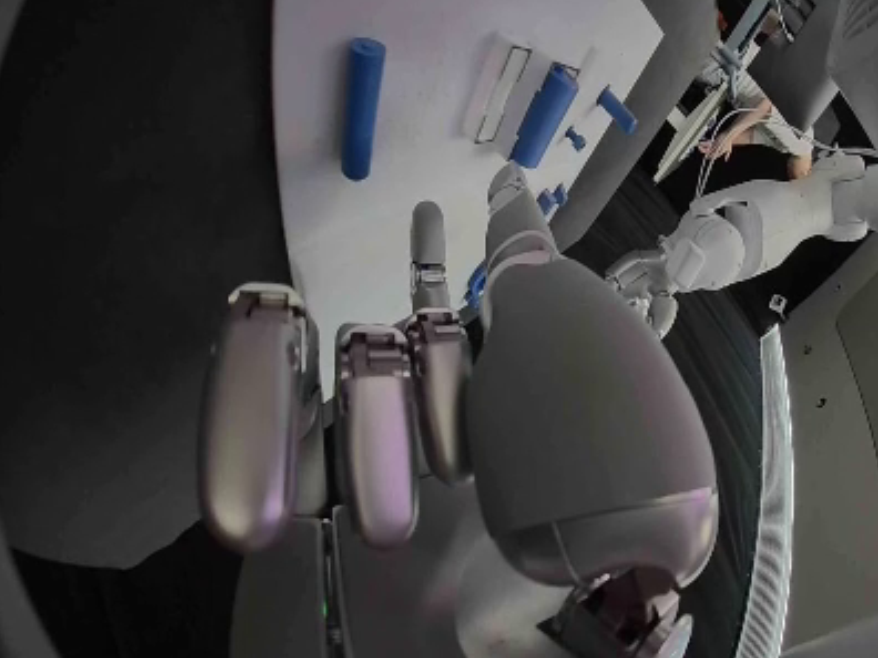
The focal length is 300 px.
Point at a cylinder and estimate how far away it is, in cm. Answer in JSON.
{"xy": [360, 107], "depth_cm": 10.1}
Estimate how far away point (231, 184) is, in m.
0.10
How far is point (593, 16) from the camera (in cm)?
17.3
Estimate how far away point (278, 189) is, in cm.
11.3
